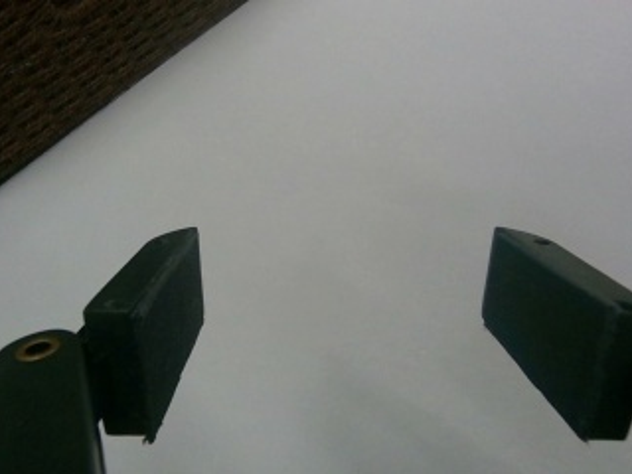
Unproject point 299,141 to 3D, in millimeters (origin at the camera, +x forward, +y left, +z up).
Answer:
(267, 11, 60)

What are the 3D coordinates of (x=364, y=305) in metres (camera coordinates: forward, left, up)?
(0.191, -0.021, -0.030)

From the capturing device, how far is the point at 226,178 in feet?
0.858

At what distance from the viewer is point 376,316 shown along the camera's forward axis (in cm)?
18.6

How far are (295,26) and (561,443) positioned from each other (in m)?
0.337

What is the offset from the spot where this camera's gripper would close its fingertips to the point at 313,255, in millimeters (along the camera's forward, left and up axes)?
(100, 7, -1)

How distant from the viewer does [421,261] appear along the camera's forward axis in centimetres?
19.8

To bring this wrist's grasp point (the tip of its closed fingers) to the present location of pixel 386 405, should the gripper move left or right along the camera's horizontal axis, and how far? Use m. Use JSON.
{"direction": "right", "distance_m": 0.021}

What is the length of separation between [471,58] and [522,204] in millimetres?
124

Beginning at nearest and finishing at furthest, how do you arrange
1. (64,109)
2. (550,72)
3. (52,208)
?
(550,72) → (52,208) → (64,109)

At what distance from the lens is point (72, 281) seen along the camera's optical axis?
0.238 meters

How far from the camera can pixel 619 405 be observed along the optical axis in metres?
0.073

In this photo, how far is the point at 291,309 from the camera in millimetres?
198

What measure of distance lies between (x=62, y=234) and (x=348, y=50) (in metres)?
0.234

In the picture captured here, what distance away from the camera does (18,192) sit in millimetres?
303

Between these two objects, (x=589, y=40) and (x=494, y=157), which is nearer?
(x=494, y=157)

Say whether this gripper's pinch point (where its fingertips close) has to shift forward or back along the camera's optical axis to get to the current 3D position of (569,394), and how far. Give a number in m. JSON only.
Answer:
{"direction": "back", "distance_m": 0.035}

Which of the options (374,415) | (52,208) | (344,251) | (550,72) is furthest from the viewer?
(52,208)

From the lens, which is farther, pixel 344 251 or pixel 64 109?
pixel 64 109

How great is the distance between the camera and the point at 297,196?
0.239 m

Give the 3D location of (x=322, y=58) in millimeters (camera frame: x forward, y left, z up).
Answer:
(317, -5, 132)

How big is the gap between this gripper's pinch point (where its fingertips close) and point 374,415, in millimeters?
79

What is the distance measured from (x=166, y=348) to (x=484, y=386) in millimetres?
127

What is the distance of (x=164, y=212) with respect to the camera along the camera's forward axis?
256 mm

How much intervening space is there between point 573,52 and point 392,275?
0.612 feet

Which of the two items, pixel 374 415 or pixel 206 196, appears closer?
pixel 374 415
